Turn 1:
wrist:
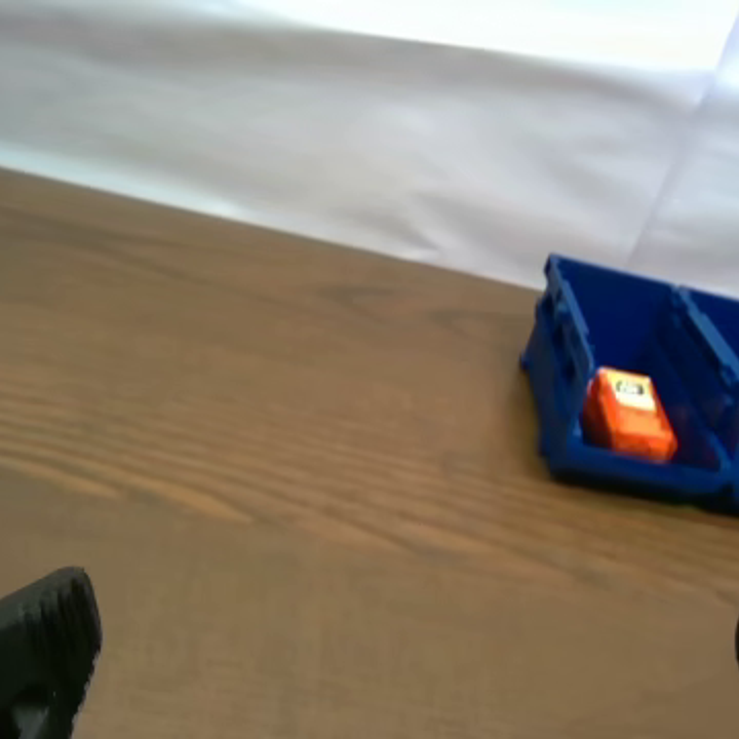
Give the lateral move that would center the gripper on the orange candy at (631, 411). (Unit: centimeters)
11.6 to the right
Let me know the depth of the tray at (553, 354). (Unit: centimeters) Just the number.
42.5
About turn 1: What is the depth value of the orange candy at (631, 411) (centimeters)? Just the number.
39.1
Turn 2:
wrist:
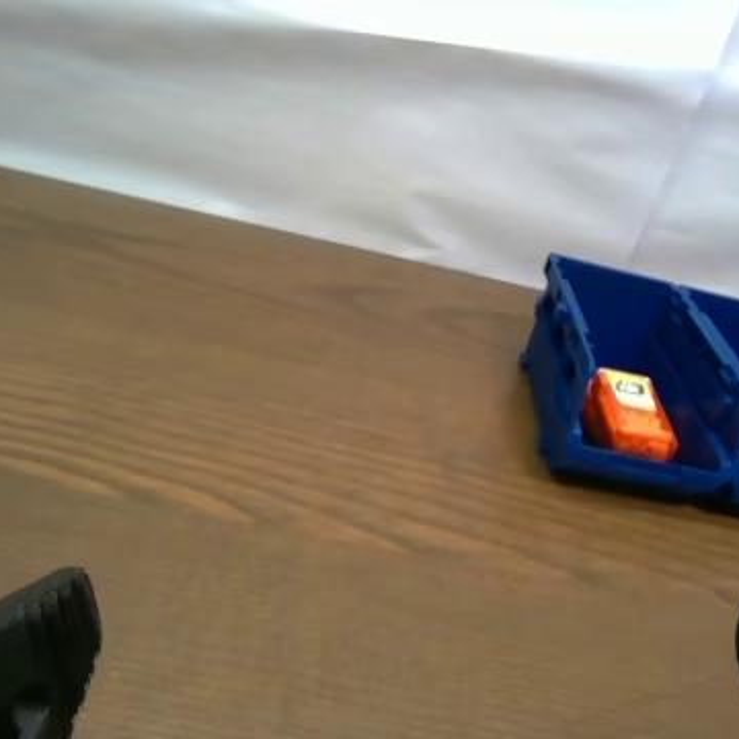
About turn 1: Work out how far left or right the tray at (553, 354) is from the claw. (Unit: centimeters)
7.4 to the right
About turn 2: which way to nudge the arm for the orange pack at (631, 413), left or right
right
